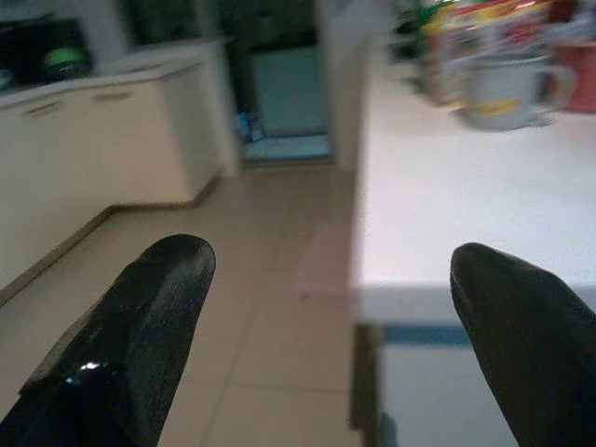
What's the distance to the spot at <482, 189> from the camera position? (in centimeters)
roughly 33.3 centimeters
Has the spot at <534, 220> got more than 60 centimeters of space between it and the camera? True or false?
false
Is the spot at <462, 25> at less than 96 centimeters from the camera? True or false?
true
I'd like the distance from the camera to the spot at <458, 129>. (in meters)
roughly 0.462 meters
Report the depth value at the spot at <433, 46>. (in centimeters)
roughly 50.2 centimeters
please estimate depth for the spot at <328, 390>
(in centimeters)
roughly 89.2 centimeters
